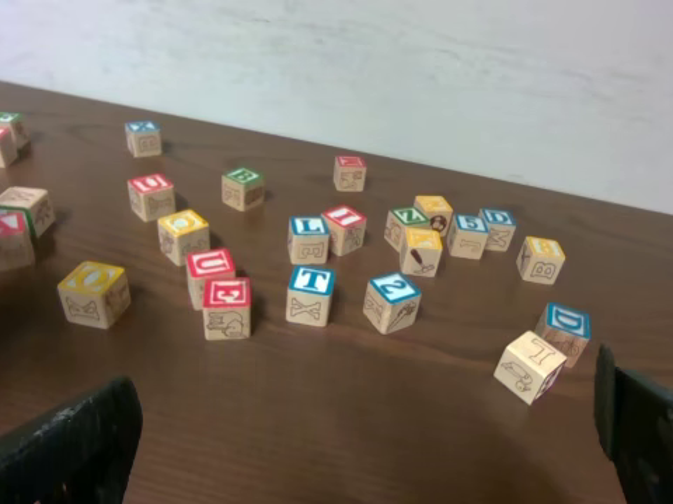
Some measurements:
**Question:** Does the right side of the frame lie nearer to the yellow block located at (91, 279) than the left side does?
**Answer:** no

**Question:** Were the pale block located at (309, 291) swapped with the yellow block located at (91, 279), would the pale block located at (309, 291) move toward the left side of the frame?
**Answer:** yes

